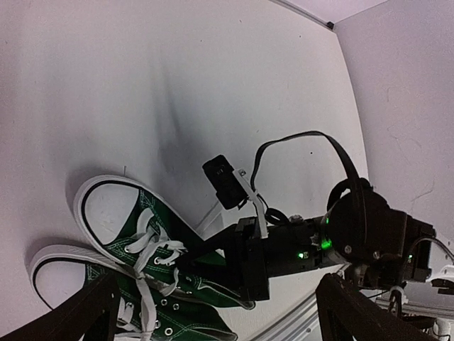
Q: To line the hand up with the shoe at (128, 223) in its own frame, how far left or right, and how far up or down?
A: left 11.2cm / down 9.2cm
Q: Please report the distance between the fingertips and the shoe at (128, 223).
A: 21.1cm
